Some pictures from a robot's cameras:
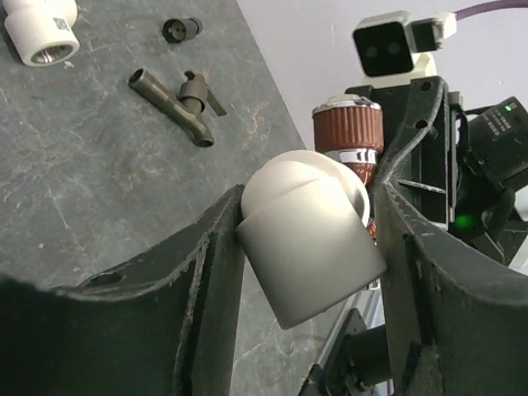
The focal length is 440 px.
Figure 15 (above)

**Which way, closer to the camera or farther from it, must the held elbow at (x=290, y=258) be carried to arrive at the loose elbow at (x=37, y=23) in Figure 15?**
farther

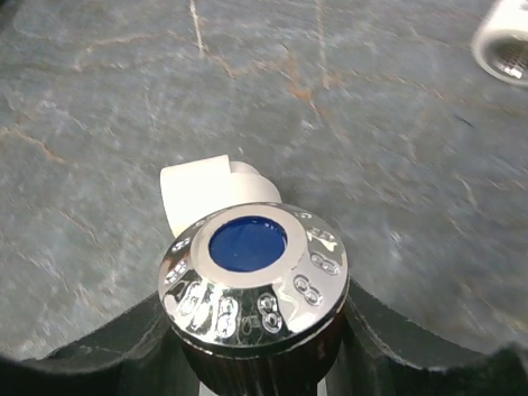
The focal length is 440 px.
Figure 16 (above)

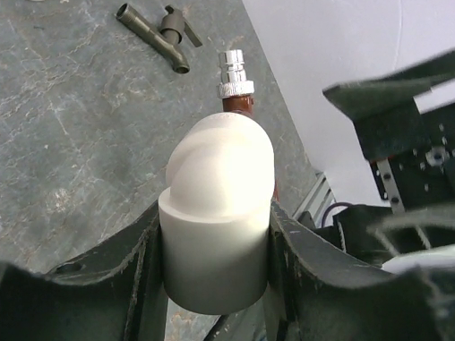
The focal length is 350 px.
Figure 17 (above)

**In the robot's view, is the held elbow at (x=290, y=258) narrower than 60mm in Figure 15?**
Yes.

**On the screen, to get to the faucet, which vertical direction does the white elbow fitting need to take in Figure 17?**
up

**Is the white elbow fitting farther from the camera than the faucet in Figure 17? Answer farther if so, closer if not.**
closer

